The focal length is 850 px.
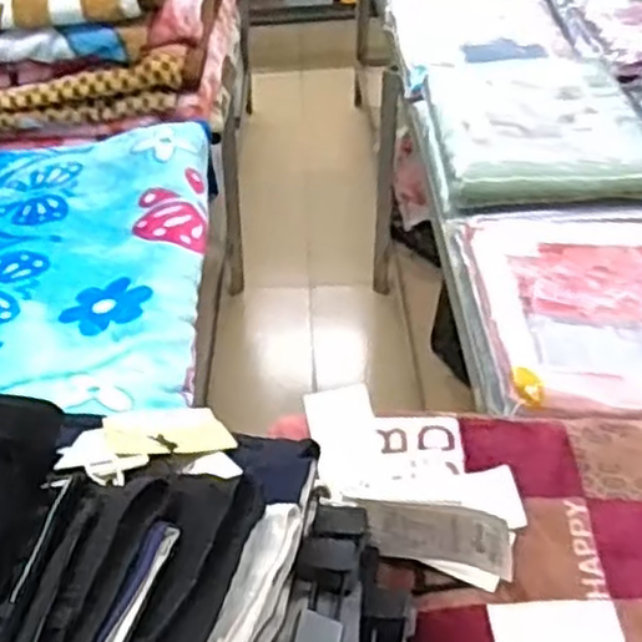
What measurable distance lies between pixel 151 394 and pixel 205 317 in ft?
2.826

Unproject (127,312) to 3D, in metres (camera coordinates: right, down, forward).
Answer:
(-0.229, -0.011, 0.979)

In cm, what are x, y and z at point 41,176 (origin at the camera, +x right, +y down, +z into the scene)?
(-43.7, -22.7, 128.3)

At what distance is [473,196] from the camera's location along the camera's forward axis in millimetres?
1230

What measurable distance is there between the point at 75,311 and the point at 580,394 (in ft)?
1.841

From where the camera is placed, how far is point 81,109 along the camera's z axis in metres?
1.363

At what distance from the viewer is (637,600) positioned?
579mm

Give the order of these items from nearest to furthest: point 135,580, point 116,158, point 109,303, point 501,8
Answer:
point 135,580, point 109,303, point 116,158, point 501,8

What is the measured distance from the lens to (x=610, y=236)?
1140 millimetres

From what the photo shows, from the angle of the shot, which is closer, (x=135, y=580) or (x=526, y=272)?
(x=135, y=580)

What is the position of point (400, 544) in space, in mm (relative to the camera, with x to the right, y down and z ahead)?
(52, 156, 602)

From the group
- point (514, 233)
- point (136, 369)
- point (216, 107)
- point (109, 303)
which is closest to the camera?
point (136, 369)

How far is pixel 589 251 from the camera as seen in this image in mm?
1096

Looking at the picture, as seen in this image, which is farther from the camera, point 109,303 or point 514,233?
point 514,233

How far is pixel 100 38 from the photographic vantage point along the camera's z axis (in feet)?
4.319

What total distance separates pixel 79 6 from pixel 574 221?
0.776m

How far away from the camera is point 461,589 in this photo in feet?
1.951

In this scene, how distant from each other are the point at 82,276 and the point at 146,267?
8.5 cm

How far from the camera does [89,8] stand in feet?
4.174

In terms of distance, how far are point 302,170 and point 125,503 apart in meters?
2.087

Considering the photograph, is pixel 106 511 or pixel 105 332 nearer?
pixel 106 511

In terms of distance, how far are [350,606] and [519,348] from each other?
460mm

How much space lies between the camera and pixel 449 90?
1.471 m
